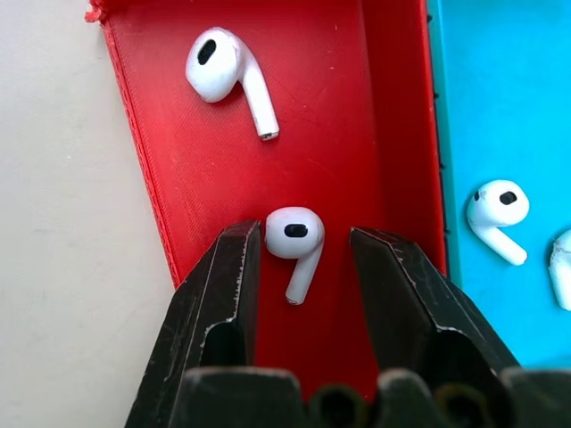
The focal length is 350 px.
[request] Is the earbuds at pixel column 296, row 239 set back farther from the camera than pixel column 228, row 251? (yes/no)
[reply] Yes
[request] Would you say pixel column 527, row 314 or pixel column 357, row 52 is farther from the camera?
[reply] pixel column 527, row 314
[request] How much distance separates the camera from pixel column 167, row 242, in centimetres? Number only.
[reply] 10.6
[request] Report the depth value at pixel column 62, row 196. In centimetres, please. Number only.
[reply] 10.2
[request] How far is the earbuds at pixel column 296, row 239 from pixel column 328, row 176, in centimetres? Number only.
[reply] 2.3
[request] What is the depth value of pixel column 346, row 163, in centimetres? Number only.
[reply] 10.8
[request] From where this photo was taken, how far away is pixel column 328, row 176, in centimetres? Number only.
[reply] 10.8
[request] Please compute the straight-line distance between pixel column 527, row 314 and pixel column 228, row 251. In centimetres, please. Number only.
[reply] 11.7
